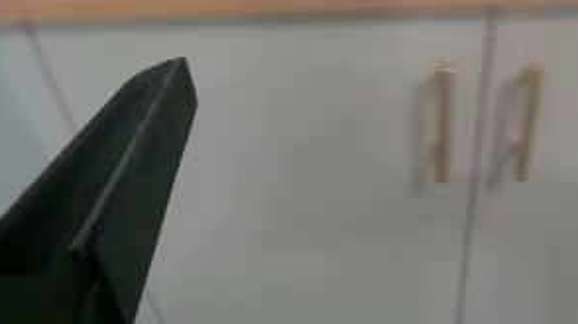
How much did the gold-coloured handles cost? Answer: I can't tell from the photo what the handles cost.
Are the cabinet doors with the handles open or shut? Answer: The cabinet doors look shut.
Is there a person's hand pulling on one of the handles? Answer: No, there is no hand on either handle.
How far does the spot at pixel (213, 289) lie from the point of view of this shot (centimeters)? Return JSON. Answer: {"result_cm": 79.9}
Give an estimate of the distance between the spot at pixel (437, 224) and the spot at pixel (354, 230). Measure in centimeters. Return JSON. Answer: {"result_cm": 8.9}
